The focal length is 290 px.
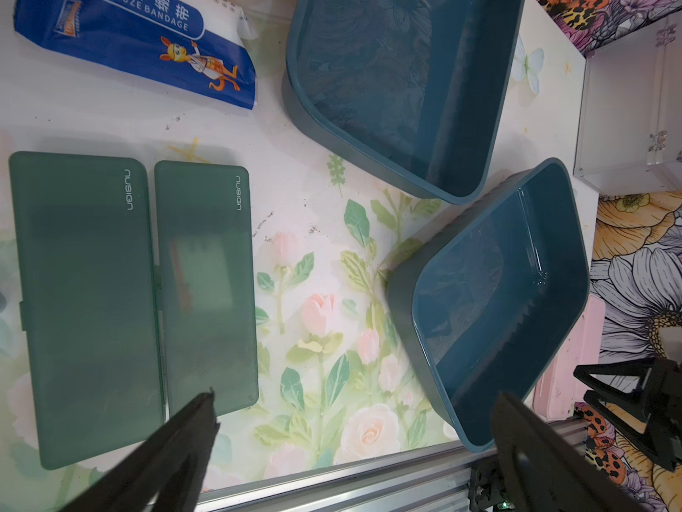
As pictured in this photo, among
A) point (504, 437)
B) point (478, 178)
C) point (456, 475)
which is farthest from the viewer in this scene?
point (456, 475)

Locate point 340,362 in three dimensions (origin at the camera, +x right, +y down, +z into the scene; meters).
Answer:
(0.000, 0.110, 0.324)

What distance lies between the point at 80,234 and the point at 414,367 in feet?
1.13

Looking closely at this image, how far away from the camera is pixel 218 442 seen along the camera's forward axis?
0.888ft

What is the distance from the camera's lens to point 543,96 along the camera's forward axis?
0.49 m

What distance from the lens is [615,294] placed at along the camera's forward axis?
615mm

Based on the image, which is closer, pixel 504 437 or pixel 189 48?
pixel 504 437

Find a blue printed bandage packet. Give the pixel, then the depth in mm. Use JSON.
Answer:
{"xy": [134, 48], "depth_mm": 212}

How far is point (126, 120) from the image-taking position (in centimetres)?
22.7

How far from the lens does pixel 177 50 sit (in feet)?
0.73

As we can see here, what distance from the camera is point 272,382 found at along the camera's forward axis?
29.0 centimetres

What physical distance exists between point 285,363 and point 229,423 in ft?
0.22

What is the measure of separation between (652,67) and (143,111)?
768mm

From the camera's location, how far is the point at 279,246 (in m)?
0.29

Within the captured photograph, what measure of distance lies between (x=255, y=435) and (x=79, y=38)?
1.064 feet

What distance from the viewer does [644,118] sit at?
46.5cm

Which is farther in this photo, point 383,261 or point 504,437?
point 383,261

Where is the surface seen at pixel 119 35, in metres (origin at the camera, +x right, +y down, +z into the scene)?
(-0.154, -0.145, 0.206)
